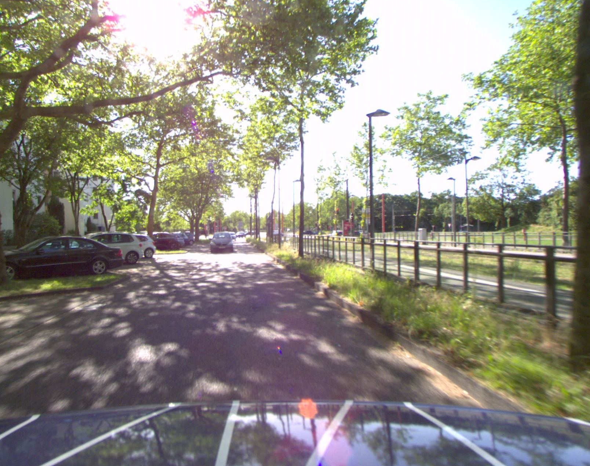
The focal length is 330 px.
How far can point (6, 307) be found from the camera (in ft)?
21.3

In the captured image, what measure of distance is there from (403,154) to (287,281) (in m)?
23.0

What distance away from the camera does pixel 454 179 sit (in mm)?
23789

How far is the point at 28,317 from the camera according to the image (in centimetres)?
586

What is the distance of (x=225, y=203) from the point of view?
6748 cm

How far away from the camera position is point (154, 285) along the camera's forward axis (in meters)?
10.2

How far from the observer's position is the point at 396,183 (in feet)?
138

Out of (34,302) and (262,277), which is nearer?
(34,302)

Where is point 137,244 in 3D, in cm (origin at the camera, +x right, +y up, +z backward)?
(-786, -59, -1543)

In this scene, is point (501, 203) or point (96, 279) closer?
point (96, 279)

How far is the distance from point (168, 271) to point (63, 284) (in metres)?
4.98

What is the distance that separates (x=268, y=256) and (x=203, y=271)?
7347 mm

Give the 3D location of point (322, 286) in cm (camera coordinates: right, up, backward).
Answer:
(62, -140, -911)

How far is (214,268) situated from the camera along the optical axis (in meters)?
14.9

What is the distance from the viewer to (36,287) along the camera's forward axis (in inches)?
321

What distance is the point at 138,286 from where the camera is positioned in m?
10.1

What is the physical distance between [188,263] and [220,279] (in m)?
6.38

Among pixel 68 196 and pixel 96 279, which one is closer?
pixel 96 279

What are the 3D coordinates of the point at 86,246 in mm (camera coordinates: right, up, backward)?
(-8156, -538, -11756)

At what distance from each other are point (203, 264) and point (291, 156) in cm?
1398

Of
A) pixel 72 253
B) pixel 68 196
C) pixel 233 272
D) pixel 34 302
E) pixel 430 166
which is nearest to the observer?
pixel 34 302

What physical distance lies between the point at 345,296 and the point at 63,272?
910 centimetres

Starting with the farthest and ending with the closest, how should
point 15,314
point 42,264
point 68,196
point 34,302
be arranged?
point 68,196, point 42,264, point 34,302, point 15,314
